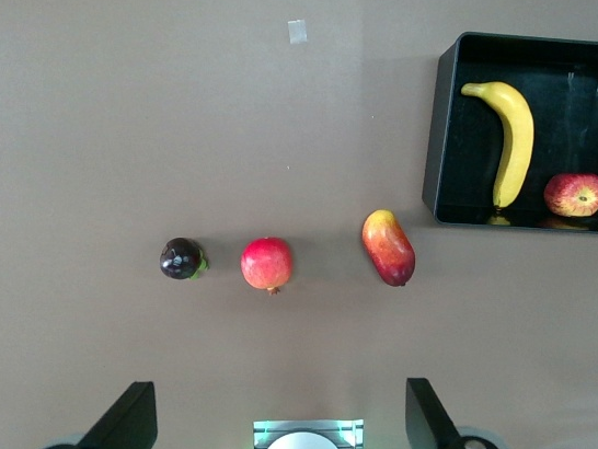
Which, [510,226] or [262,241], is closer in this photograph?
[510,226]

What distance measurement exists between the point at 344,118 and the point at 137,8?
0.327 meters

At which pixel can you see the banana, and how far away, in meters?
(512, 141), 0.599 meters

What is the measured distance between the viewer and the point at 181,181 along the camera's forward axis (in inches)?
25.66

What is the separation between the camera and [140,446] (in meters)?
0.138

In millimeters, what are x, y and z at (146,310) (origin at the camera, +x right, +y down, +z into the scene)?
(-251, 142, 702)

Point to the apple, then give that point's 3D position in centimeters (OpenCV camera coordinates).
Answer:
(574, 195), at (39.0, -4.1, 58.7)

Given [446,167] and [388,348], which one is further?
[388,348]

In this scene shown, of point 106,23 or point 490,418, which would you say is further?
point 490,418

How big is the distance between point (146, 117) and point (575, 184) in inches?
24.65

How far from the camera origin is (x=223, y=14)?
1.956 ft

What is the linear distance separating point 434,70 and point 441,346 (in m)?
0.446

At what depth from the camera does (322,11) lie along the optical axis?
0.594 metres

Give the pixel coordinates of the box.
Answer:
(444, 126)

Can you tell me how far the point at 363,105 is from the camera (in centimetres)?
62.4

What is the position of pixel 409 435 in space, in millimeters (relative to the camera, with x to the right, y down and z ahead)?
(37, 72, 142)

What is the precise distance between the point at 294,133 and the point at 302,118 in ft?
0.080

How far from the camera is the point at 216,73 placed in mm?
615

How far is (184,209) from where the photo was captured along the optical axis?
0.662m

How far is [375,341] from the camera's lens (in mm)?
710
